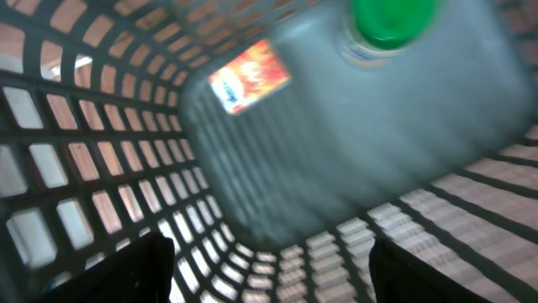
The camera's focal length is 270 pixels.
**Question:** How far sideways must you move the gripper to be aligned with the grey plastic lattice basket located at (109, 62) (inches)?
**Answer:** 4.9 inches to the left.

**Question:** L/R offset to the orange printed packet located at (255, 74) from the tips (inches)?
**Answer:** That's 0.6 inches to the left.

**Question:** Does the TCP fall short of the orange printed packet located at (255, 74) after 12 inches along its heading? (Y/N)
**Answer:** N.

**Question:** Looking at the wrist camera feed, what's the up/down separation between the grey plastic lattice basket located at (109, 62) and the gripper's pointing line (inches)?
**Answer:** Roughly 1.6 inches up.

**Question:** Before grasping, in my camera's picture, do I need to go up or down to point straight at the orange printed packet located at (255, 74)?
**Answer:** That's a move up.

